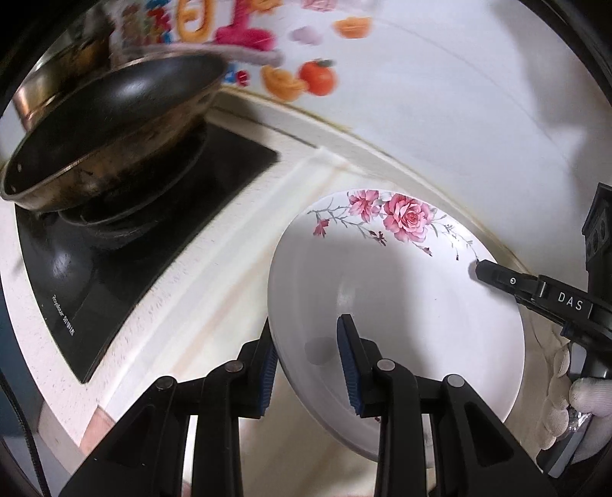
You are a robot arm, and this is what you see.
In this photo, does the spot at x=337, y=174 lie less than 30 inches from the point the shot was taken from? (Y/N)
Y.
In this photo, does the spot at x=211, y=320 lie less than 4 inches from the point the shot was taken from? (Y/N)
N.
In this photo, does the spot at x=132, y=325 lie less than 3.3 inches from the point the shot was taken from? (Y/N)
N.
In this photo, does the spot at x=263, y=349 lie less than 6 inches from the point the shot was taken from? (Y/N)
Y.
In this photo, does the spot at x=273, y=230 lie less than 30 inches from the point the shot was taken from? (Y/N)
Y.
